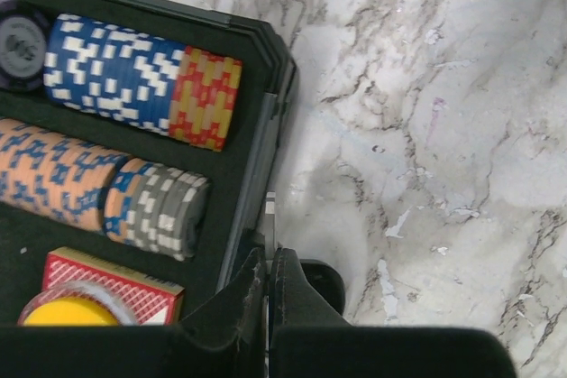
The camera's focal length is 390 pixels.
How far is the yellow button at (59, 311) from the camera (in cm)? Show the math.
True size ≈ 3.3 cm
Opposite edges: (32, 311), (108, 311)
Size in pixels = 108 - 32 = 76 px
Distance from the camera = focal length * true size / size in pixels = 390 * 3.3 / 76 = 16.9 cm
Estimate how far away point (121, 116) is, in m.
0.17
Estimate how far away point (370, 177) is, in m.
0.21
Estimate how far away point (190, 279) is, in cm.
17.8
